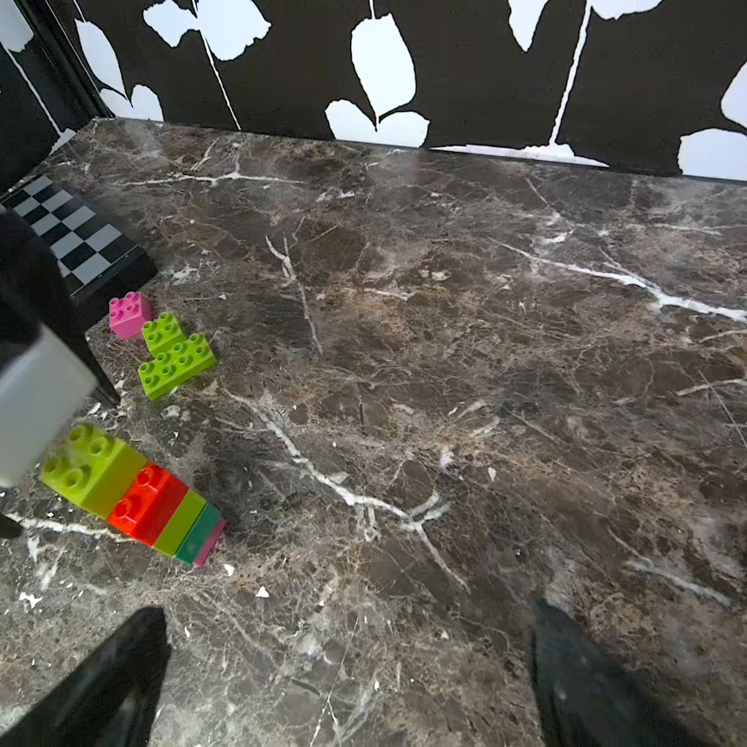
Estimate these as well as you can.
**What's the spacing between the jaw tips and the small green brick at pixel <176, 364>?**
12 inches

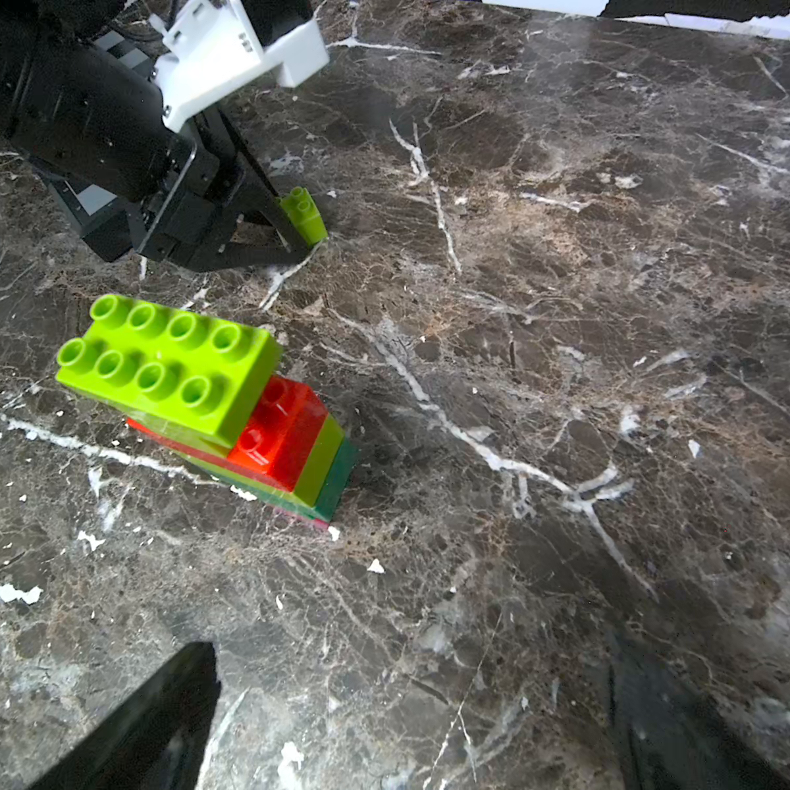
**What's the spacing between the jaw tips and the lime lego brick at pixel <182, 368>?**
4 inches

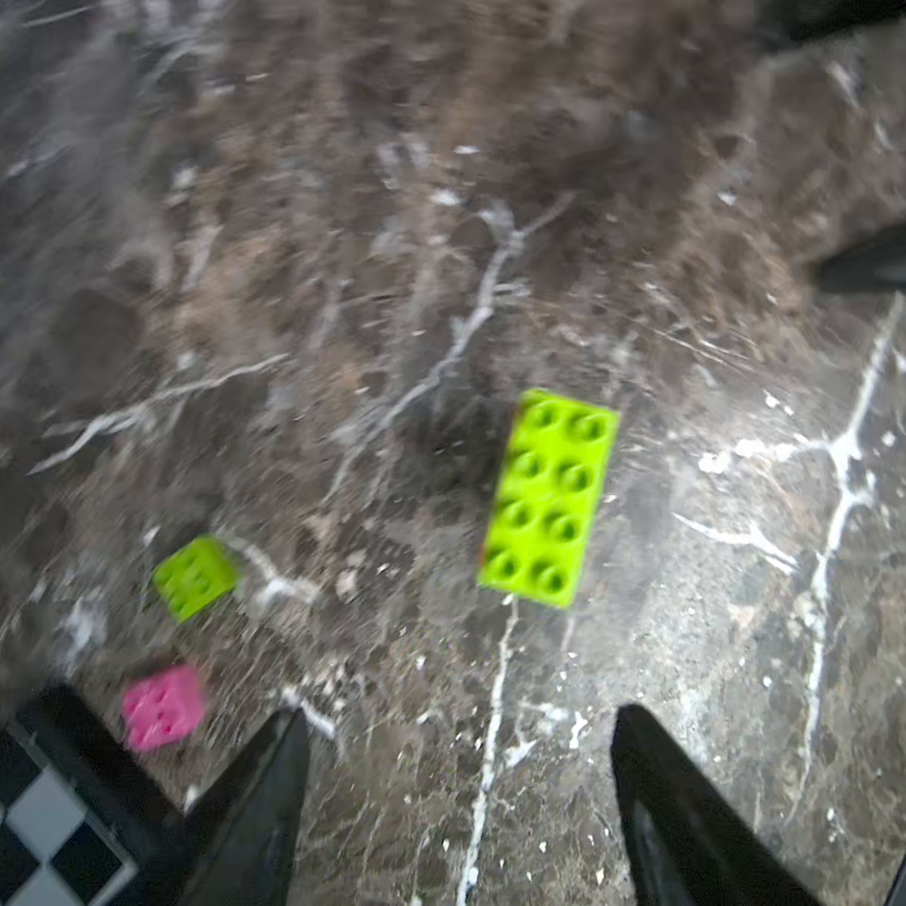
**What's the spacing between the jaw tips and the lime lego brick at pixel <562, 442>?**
4 inches

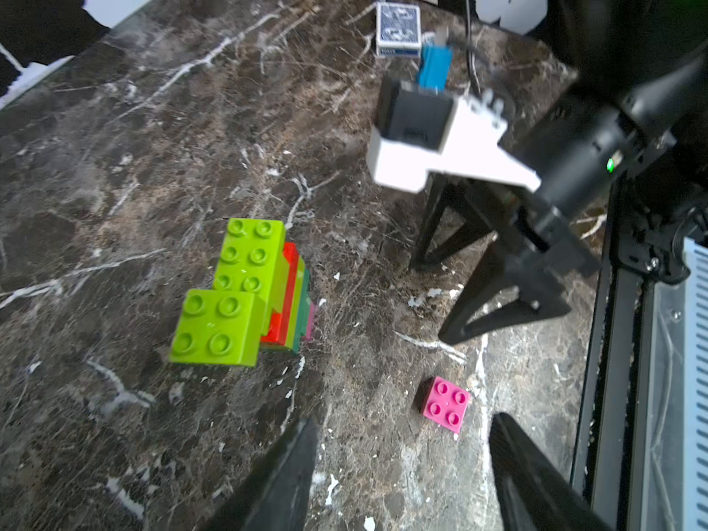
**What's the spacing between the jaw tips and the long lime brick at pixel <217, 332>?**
4 inches

